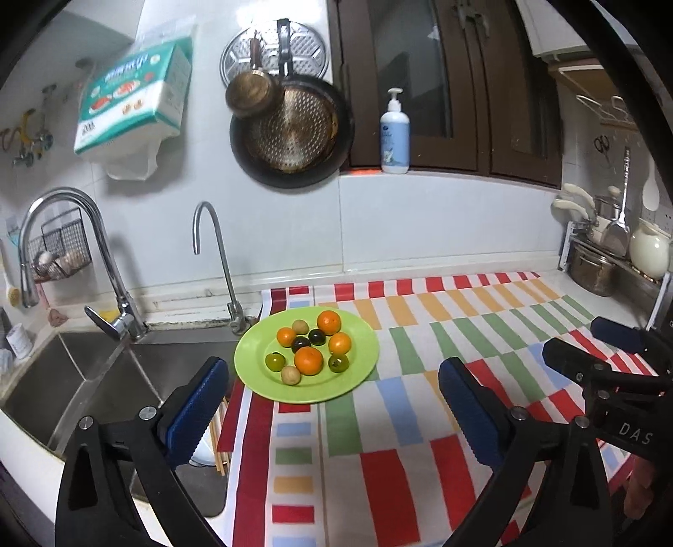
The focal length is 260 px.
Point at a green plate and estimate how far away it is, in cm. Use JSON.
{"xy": [258, 342], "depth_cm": 40.4}
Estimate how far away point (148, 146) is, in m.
0.33
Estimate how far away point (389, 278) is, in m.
0.56
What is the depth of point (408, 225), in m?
0.53
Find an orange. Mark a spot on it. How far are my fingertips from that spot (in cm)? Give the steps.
Where the fingertips would meet: at (333, 353), depth ≈ 13.1 cm
Orange: at (307, 357), depth ≈ 33.6 cm
Forward = object depth − fingertip depth = 33.6 − 13.1 = 20.5 cm
Right of the fingertips ≈ -3.5 cm
Down from the fingertips ≈ 6.1 cm
Distance = √(forward² + right² + down²) = √(20.5² + (-3.5)² + 6.1²) = 21.7 cm
